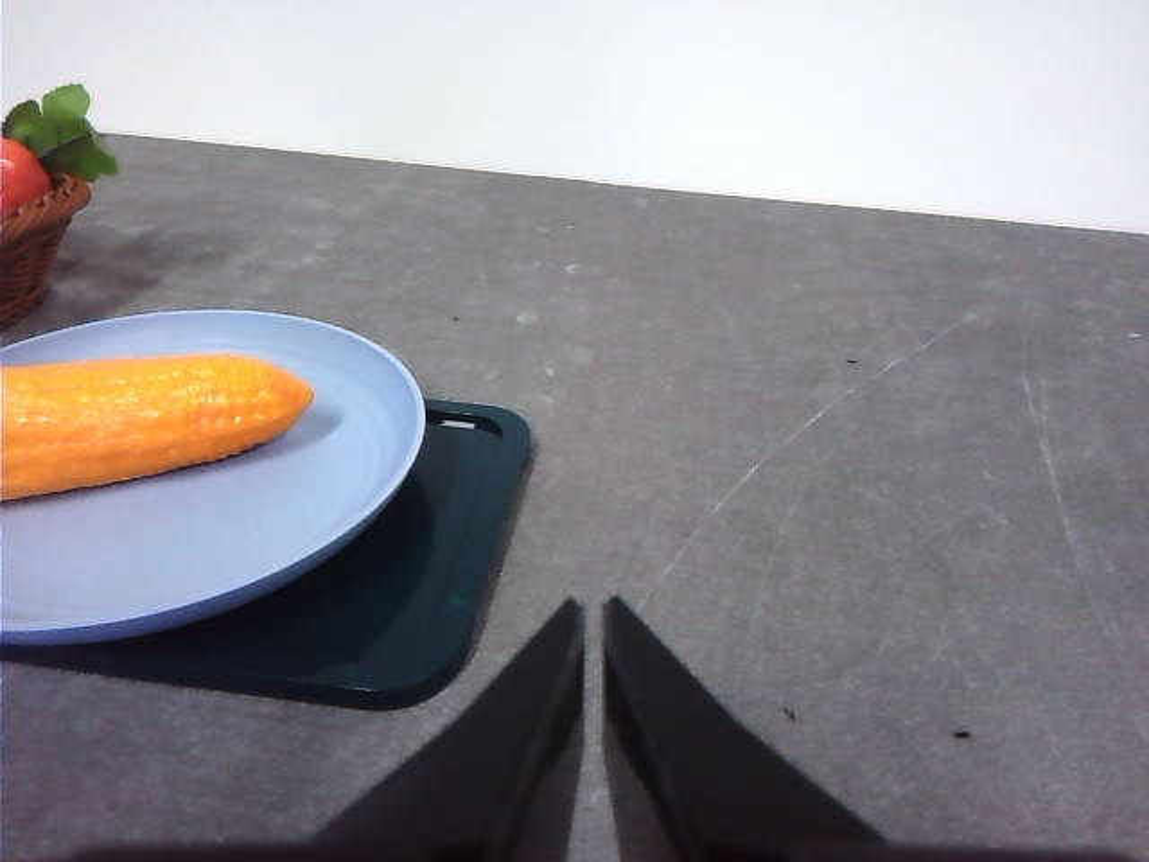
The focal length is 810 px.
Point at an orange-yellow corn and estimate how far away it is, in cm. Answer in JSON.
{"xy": [94, 421], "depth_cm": 29.0}
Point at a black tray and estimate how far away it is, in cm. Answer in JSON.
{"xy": [381, 624], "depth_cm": 26.6}
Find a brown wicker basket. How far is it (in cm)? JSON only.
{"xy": [33, 228], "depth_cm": 39.5}
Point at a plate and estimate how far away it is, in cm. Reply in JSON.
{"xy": [162, 552], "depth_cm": 28.2}
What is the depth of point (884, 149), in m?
0.673
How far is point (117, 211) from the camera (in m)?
0.574
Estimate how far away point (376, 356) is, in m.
0.359
